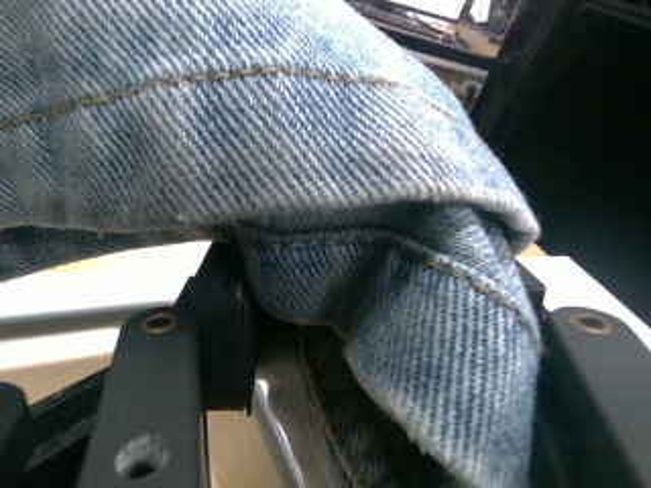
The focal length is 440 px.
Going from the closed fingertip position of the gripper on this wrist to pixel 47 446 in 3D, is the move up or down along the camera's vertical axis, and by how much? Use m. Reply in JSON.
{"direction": "down", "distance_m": 0.023}

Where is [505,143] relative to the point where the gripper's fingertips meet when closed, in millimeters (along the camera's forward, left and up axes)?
(1368, -586, 338)

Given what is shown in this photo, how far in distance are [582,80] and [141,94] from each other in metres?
1.519

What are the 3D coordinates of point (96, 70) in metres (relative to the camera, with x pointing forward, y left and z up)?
(0.061, 0.033, 0.025)

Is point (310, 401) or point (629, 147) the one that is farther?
point (629, 147)

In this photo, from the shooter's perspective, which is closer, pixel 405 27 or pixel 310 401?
pixel 310 401

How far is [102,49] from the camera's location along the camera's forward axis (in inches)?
2.38

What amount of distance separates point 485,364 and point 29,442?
0.065 m

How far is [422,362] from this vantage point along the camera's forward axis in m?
0.065

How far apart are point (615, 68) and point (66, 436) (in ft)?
4.988

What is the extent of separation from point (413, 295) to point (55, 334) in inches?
12.68

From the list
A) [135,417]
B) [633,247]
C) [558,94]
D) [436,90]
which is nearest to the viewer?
[135,417]

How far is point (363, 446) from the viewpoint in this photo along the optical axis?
0.240 ft

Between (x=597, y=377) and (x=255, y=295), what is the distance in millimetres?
54

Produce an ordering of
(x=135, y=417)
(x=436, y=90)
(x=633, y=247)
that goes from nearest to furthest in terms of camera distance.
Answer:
(x=135, y=417) → (x=436, y=90) → (x=633, y=247)

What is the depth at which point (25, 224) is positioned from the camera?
0.246 feet

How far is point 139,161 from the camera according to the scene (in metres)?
0.062

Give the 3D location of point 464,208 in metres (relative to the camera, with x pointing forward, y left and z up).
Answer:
(0.067, -0.021, 0.005)

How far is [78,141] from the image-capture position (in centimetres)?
6.3

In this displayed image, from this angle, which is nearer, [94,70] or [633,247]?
[94,70]

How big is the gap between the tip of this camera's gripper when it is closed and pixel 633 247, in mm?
1302

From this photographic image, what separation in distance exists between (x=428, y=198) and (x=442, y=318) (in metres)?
0.017

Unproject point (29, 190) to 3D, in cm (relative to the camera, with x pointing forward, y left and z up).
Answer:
(6.8, 4.8, 0.9)

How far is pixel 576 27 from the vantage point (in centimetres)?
132.7

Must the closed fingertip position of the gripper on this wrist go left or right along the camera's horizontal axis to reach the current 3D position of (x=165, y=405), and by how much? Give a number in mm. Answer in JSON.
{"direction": "left", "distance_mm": 24}

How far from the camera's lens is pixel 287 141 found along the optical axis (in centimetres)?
6.1

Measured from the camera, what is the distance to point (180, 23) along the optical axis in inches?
2.37
